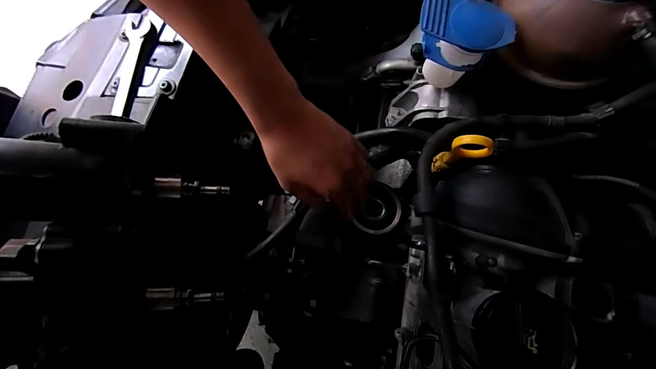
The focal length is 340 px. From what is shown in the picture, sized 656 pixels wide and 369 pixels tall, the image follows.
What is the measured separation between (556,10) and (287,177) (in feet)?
1.015

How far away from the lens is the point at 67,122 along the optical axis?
22.0 cm

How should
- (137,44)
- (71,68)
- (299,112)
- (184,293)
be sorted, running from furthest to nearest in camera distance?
(71,68)
(137,44)
(299,112)
(184,293)

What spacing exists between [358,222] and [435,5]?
28.1 cm

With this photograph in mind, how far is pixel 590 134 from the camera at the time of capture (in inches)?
14.05

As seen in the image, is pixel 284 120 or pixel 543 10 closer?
pixel 284 120

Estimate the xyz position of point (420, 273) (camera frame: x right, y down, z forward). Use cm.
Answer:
(12.9, 12.4, 47.2)

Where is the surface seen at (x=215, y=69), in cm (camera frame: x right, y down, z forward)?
(-9.3, -9.6, 27.9)

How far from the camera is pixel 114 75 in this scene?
40.2 centimetres

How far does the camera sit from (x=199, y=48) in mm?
274

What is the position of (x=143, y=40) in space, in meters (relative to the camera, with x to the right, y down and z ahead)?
(-0.221, -0.172, 0.404)

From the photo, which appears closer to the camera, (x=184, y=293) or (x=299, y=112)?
(x=184, y=293)

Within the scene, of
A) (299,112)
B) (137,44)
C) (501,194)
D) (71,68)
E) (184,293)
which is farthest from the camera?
(71,68)

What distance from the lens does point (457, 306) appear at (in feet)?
1.091

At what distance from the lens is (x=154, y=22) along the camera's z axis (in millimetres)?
414

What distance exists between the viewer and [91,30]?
448 millimetres

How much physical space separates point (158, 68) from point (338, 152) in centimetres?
25.1

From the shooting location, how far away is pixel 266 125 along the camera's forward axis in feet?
0.968

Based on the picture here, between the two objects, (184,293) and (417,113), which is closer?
(184,293)

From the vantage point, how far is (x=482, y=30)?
34.0 centimetres

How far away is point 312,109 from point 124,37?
0.280m

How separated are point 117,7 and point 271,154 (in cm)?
32.0

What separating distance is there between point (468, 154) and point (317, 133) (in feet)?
0.543
